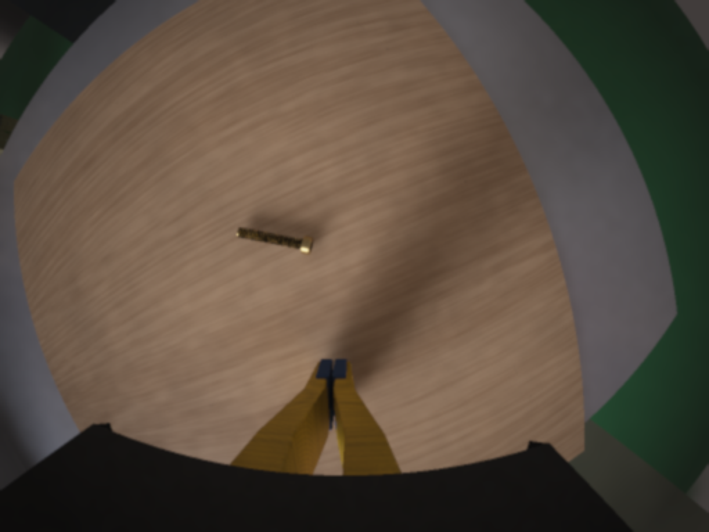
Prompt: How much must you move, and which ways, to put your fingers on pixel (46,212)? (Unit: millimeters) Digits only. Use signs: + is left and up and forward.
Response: (228, 94, 10)

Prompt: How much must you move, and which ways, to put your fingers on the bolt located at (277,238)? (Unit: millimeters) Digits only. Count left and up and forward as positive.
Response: (23, 65, 0)

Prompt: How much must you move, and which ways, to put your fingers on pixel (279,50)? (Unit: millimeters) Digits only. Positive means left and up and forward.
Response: (31, 166, 7)

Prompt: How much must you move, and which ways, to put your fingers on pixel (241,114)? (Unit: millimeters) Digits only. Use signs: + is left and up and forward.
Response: (47, 127, 7)

